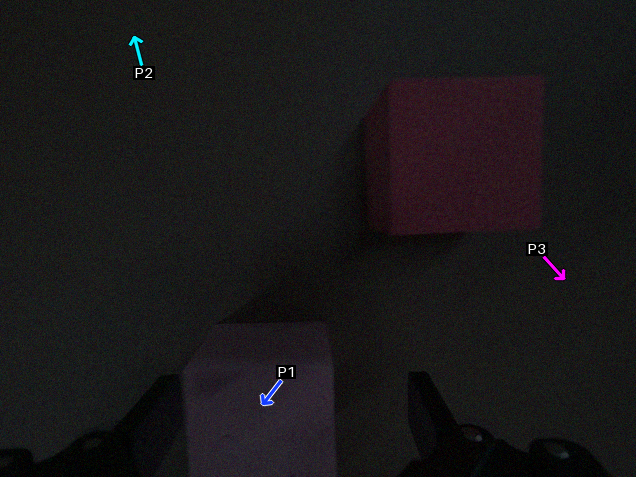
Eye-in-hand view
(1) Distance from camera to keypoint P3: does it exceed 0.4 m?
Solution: nope
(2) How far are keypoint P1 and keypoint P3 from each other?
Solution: 0.179 m
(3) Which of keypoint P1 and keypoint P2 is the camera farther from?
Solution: keypoint P2
